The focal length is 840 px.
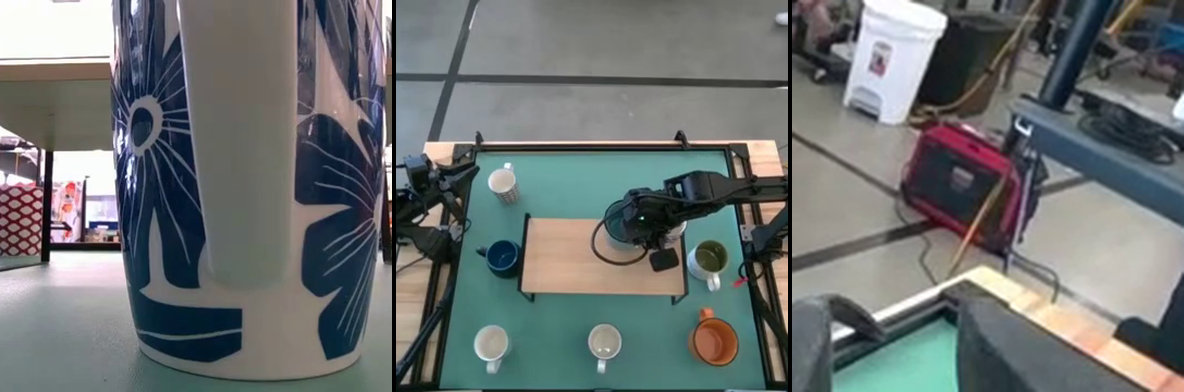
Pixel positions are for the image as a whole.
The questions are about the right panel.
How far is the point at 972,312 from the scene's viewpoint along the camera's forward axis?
0.103m

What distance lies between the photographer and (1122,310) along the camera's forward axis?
303.6 centimetres

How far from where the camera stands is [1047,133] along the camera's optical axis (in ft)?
4.291

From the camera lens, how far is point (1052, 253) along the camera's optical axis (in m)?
3.290

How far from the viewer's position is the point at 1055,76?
135.3 cm

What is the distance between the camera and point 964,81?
14.204 ft

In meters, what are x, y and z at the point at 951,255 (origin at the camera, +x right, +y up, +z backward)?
(-0.137, -0.209, -2.995)

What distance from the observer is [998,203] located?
304.6 centimetres

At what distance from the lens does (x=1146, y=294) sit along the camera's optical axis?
10.561ft

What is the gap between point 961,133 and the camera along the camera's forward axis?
3181 mm

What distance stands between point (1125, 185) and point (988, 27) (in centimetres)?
314.7

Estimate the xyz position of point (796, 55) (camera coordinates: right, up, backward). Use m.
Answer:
(-1.058, 0.775, -4.528)

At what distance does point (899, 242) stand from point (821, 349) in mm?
2874

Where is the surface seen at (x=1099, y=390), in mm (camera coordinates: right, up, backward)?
(10, -18, -82)

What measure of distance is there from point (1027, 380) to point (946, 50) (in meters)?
4.178
